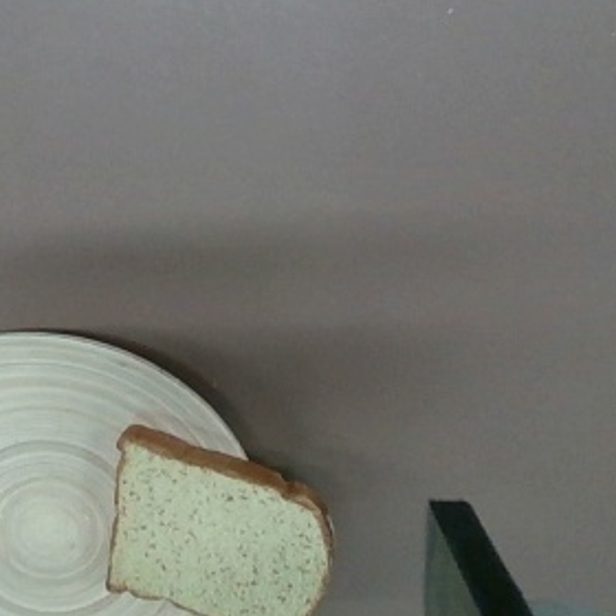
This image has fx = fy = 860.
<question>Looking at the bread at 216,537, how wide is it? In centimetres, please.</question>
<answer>13.7</answer>
